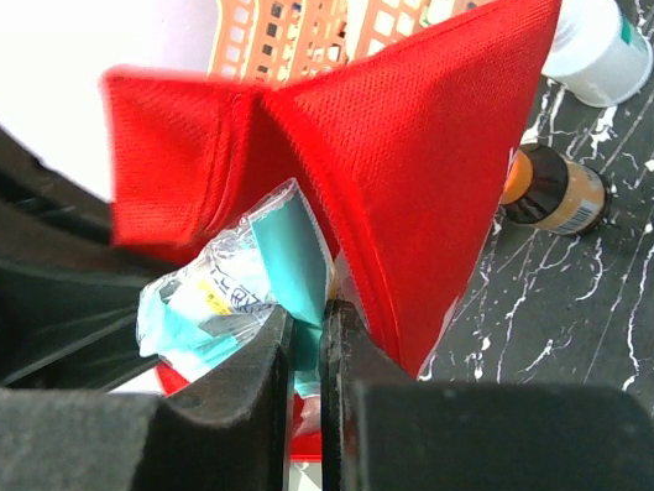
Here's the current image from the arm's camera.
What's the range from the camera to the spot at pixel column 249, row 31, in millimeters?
542
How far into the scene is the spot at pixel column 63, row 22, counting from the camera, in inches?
21.1
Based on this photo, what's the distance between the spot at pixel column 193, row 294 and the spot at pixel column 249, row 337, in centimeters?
1.9
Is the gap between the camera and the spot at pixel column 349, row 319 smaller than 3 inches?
nope
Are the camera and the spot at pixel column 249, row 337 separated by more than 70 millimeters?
yep
